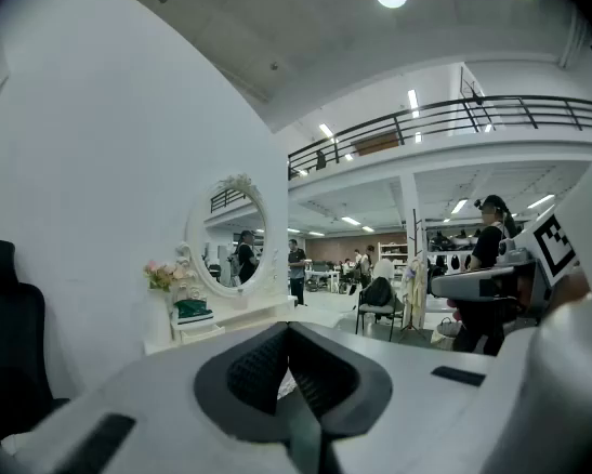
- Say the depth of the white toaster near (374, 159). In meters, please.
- not found
- Could you estimate how far the surface at (155, 198) is from the camera (meters)?
- 0.563 metres
- So how much further back is the surface at (207, 236) than the table near (224, 320), then (meters)?
- 0.133 metres
